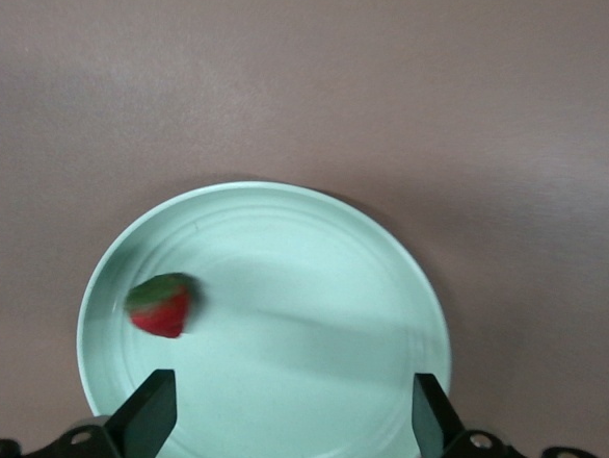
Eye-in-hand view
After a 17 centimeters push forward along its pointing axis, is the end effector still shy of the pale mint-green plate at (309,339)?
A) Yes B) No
B)
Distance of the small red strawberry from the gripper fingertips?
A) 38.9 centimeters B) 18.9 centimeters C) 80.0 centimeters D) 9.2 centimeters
D)
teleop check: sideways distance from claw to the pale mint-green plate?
0.4 centimeters to the right.
